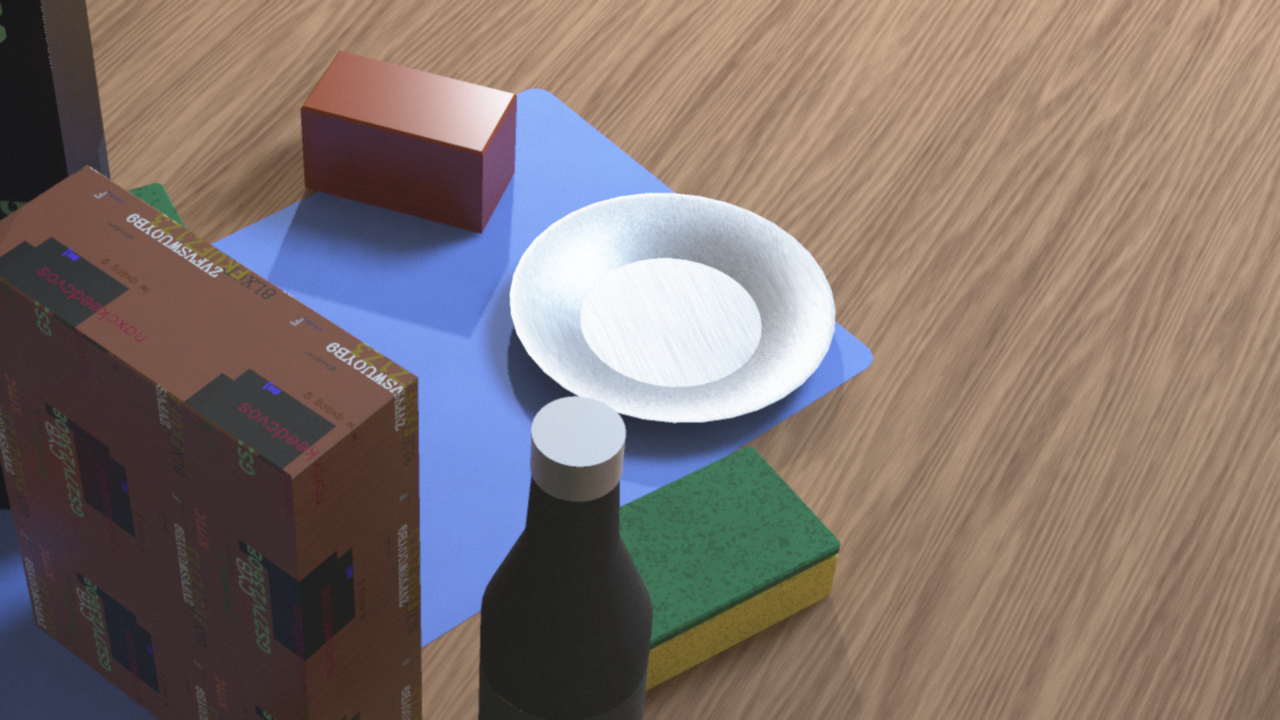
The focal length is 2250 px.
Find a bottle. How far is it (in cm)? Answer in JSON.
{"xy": [568, 584], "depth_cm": 74.4}
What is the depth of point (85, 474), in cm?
81.5
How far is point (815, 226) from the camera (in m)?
1.13
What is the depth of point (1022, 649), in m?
0.96
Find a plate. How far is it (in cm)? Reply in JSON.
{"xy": [672, 307], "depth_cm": 108.1}
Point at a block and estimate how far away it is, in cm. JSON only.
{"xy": [409, 141], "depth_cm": 108.4}
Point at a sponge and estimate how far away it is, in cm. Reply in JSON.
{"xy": [724, 558], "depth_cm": 93.5}
